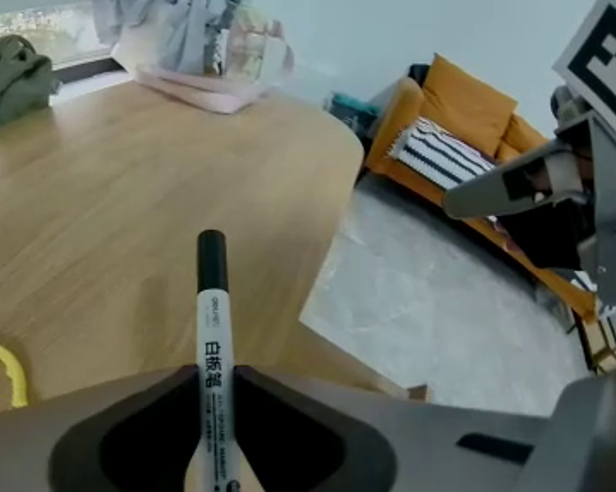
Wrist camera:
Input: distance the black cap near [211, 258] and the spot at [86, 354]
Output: 10.2 cm
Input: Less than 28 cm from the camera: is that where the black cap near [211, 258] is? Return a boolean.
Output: true
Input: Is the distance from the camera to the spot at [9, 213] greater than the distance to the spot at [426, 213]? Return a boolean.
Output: false
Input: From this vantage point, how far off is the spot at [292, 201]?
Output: 28.9 cm
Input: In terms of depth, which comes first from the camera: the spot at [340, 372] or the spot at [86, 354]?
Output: the spot at [86, 354]
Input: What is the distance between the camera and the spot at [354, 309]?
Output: 82.2 cm
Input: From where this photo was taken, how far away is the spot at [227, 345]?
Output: 10.4 cm
